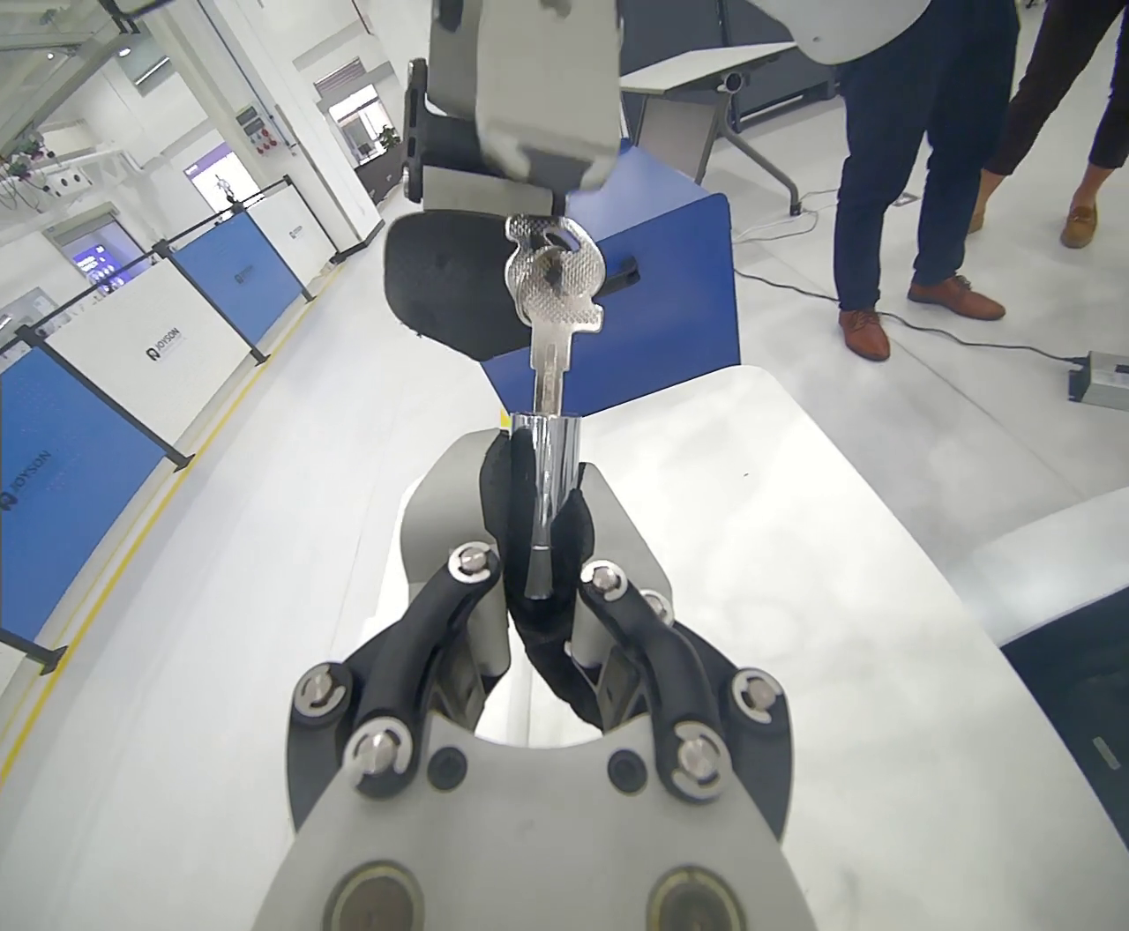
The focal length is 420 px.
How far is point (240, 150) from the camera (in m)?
4.379
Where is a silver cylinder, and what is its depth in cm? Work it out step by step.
Position in the image: (554, 435)
Opposite edges: (545, 415), (545, 598)
Size in pixels = 598 - 415 = 183 px
Physical size: about 4.5 cm
Distance = focal length * physical size / size in pixels = 420 * 4.5 / 183 = 10.3 cm
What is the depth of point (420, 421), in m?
2.070
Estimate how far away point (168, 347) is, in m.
3.060
